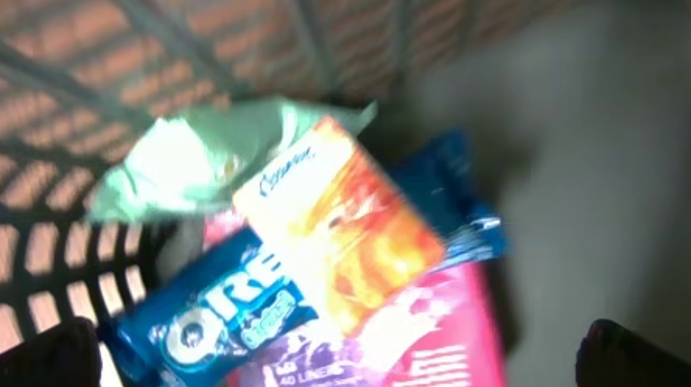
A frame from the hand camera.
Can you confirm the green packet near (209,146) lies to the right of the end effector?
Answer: no
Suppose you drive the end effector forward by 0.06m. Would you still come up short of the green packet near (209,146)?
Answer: yes
